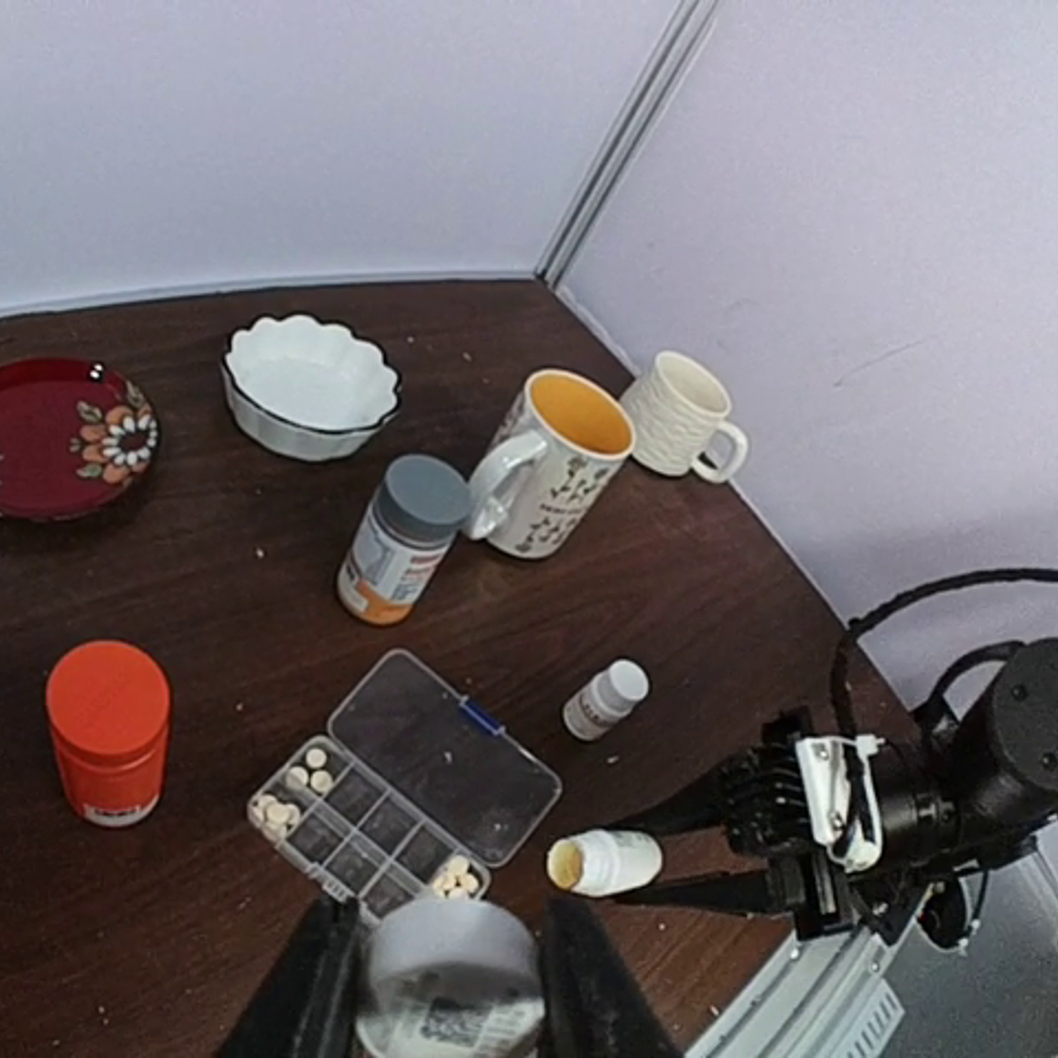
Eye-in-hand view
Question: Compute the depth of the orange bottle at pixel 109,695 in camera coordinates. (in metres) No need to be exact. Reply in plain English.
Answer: The range from the camera to the orange bottle at pixel 109,695 is 0.28 metres.

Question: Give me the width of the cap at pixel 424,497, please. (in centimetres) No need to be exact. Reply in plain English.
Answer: The cap at pixel 424,497 is roughly 5 centimetres across.

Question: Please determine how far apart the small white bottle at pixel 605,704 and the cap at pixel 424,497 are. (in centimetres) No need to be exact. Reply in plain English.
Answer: The small white bottle at pixel 605,704 and the cap at pixel 424,497 are 17 centimetres apart.

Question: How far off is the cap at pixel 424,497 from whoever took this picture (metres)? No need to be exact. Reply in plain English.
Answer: The cap at pixel 424,497 has a depth from the camera of 0.41 metres.

